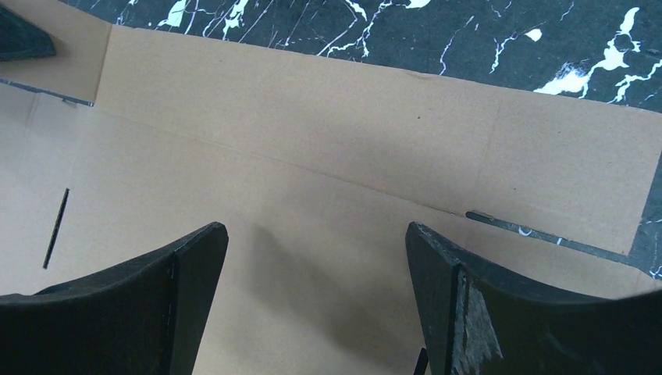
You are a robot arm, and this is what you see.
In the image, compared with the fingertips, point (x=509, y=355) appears lower.
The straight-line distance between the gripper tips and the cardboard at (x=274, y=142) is 2.4 in.
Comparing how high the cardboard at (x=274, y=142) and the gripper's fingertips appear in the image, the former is higher.
